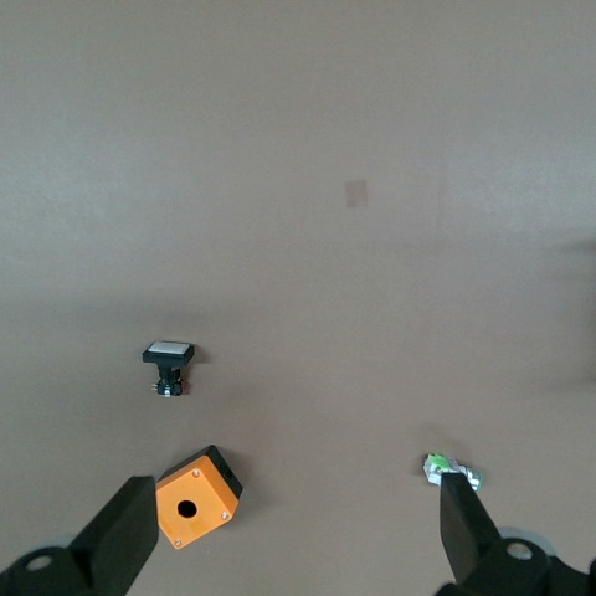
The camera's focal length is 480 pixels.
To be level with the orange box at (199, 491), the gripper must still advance 0.346 m.
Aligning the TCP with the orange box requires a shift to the left.
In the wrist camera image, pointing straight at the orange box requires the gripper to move down.
